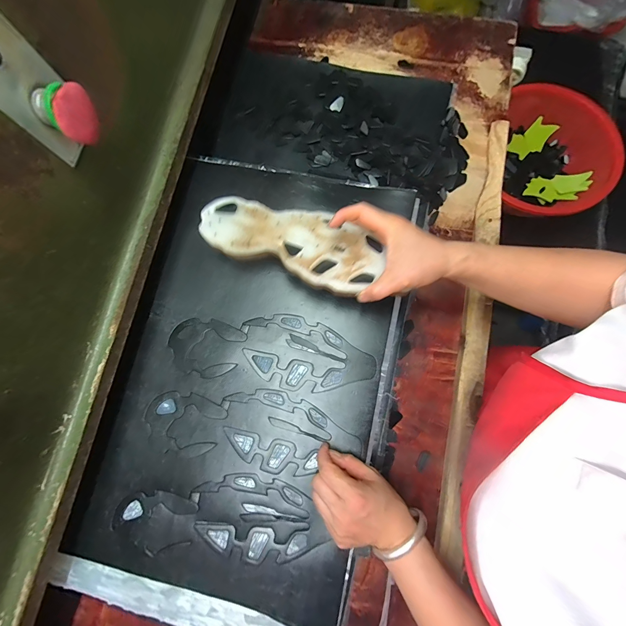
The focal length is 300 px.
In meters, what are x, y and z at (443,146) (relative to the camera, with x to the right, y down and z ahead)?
(0.215, -0.274, 0.492)

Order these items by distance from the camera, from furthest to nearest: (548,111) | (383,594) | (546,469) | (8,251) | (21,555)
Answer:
(548,111) → (383,594) → (21,555) → (8,251) → (546,469)

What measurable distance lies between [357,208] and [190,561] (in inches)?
17.77

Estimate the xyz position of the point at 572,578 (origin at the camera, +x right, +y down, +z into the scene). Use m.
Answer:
(0.154, 0.157, 0.177)

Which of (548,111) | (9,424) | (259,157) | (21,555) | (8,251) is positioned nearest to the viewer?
(8,251)

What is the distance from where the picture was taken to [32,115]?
0.804ft

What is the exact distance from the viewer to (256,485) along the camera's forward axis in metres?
0.37

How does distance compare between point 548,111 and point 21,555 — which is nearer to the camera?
point 21,555

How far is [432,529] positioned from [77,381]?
0.47 m

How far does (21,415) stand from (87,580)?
23.3 cm

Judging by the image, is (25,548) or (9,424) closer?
(9,424)

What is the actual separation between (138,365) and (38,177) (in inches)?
9.24

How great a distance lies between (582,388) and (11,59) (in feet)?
1.59

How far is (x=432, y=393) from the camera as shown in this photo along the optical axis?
0.43 metres

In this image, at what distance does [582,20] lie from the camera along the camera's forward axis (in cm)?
113.2

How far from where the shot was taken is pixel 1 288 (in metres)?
0.25

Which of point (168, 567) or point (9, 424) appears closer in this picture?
point (9, 424)

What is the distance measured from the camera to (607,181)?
2.637ft

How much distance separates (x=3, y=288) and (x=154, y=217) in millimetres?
175

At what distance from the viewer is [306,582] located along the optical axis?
0.34 m

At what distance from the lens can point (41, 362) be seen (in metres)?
0.30

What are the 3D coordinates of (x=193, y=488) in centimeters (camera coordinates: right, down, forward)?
(-14.8, 21.8, 37.1)

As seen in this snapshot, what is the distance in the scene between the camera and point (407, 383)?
433mm
